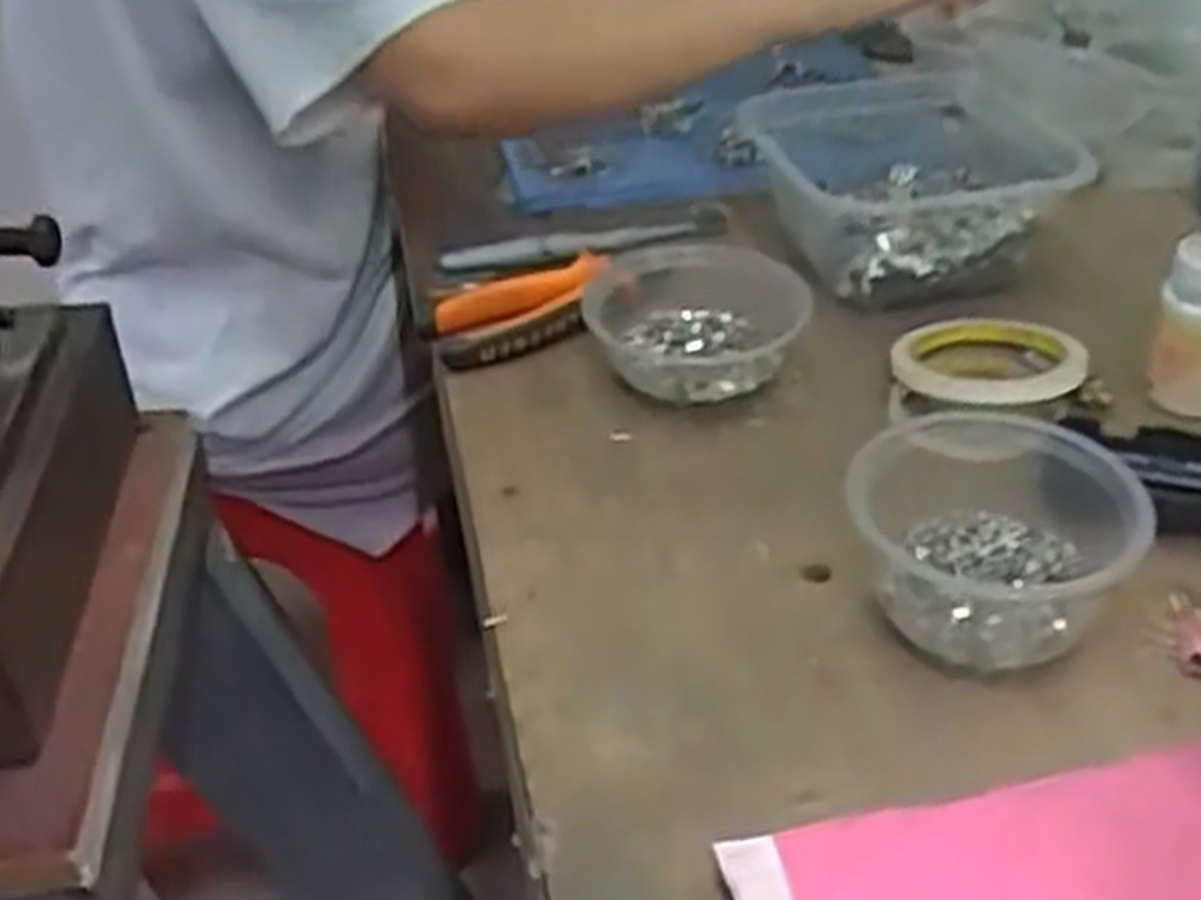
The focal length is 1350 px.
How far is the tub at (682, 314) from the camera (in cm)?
71.8
